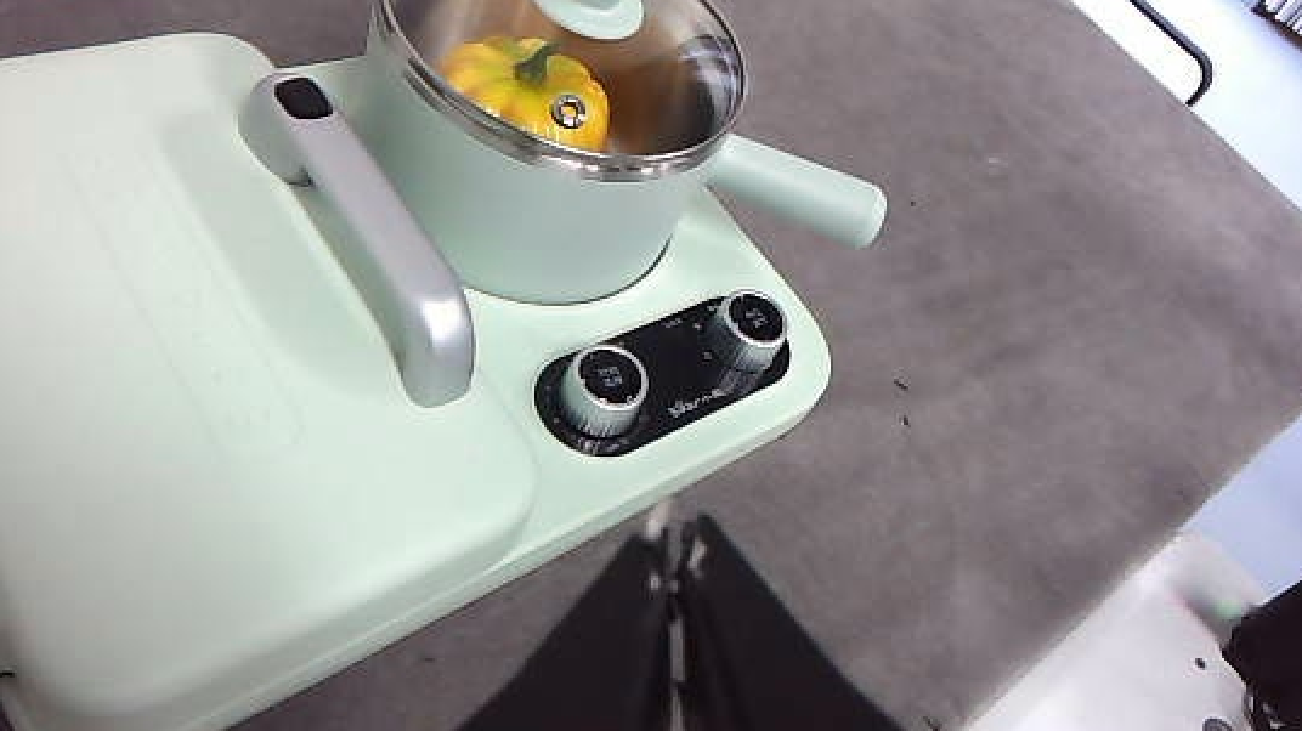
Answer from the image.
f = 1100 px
### I'm curious how long the yellow-orange pumpkin at <530, 93> is. A rough figure will do. Write numbers in words.
seven centimetres

### The small steamer at <540, 205> or the flat hinged griddle cover at <127, 338>, farther from camera?
the small steamer

### distance the yellow-orange pumpkin at <530, 93> and the flat hinged griddle cover at <127, 338>
A rough figure will do. Write numbers in words.
seventeen centimetres

